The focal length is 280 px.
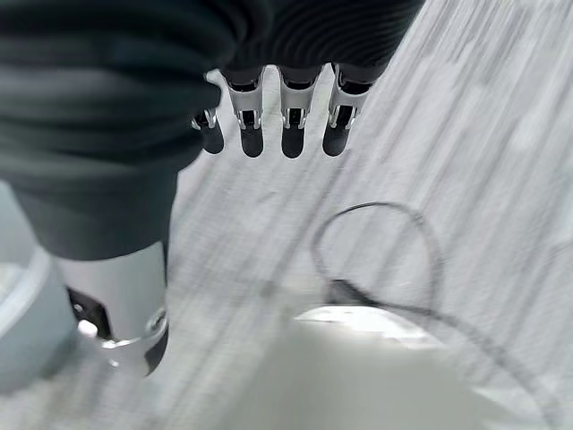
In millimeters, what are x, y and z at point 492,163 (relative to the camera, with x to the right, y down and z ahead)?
(432, -125, 549)

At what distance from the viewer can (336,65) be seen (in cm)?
10.1

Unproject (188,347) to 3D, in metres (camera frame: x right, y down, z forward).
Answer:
(-0.176, 0.253, 0.599)

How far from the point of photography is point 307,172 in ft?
2.055

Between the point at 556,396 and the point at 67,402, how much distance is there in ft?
3.130

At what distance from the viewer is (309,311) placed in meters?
0.562

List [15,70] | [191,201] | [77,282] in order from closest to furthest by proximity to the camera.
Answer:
[15,70] < [77,282] < [191,201]

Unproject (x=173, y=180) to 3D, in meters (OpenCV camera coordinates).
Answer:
(-0.024, -0.012, 0.069)

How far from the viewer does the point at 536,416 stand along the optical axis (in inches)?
17.67

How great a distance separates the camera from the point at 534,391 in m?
0.457

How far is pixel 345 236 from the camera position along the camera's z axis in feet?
1.905

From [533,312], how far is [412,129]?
15.89 inches

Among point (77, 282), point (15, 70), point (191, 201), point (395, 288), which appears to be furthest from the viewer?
point (191, 201)

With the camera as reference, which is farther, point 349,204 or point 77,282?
point 349,204

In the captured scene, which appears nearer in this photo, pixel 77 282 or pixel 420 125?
pixel 77 282

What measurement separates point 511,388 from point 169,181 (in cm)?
64.8

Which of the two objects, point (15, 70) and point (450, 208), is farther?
point (450, 208)

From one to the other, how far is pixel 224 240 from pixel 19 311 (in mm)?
385

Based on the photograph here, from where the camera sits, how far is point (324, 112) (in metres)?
0.649

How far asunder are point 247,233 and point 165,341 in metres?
0.532

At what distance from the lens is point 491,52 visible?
0.595 meters

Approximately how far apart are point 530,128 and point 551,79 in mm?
121

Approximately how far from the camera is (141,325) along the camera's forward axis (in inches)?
3.04
